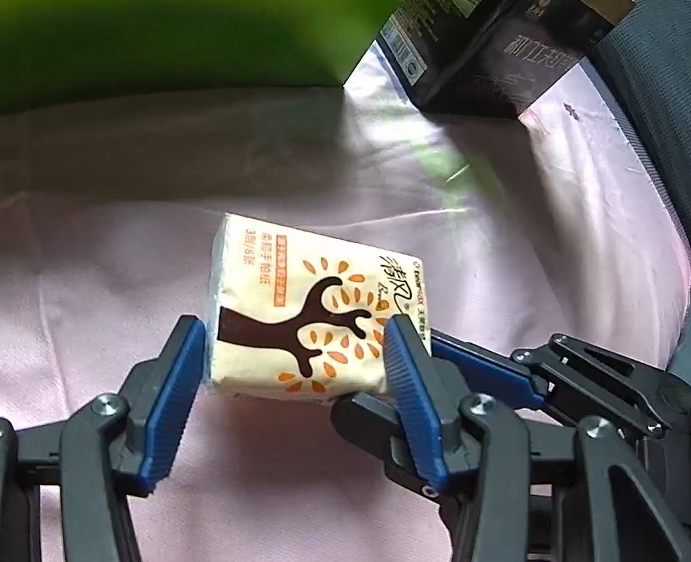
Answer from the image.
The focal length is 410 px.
Is the surface at (162, 171) out past 2.8 inches from the camera? -> Yes
What's the length of the vector from the surface at (444, 552) to the dark tea box at pixel (506, 4)? -> Around 10.5 inches.
Range to the pink tablecloth at pixel (30, 305)? -> Roughly 4.4 inches.
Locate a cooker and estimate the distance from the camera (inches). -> This photo doesn't show any cooker.
Find a small tissue pack. Give the pixel, then the depth in inches. -> (306, 312), 4.6 inches
